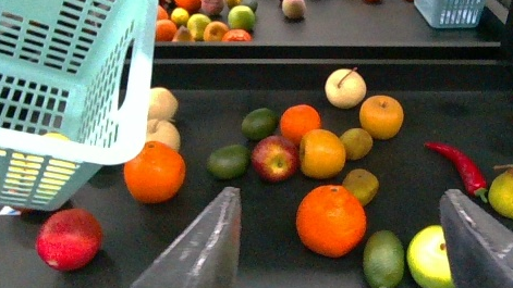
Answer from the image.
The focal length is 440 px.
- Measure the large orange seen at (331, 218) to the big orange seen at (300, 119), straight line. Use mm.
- 282 mm.
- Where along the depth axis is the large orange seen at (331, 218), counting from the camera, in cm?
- 58.5 cm.
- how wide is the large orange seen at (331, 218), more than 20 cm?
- No.
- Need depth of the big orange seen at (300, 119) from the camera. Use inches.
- 32.8 in.
